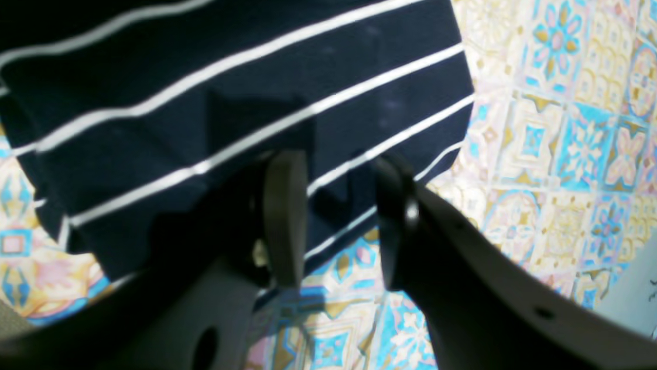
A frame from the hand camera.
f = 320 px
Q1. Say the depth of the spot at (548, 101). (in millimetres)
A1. 297 mm.

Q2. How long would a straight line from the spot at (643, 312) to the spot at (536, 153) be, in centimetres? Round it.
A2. 39 cm.

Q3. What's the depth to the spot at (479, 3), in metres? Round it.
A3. 0.25 m.

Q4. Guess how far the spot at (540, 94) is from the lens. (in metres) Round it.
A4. 0.29 m.

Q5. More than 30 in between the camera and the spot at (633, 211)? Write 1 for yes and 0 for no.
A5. 0

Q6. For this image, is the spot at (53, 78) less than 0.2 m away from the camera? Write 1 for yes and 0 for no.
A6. 1

